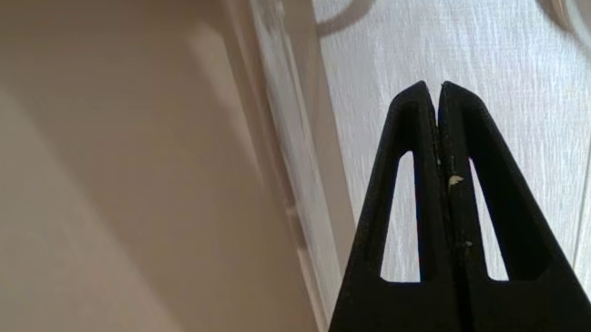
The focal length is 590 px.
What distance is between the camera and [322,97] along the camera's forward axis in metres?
0.263

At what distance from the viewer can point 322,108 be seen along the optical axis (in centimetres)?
26.6

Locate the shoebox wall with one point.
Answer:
(29,156)

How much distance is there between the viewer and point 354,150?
0.911 feet

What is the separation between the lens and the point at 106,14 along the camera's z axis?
23.6 centimetres
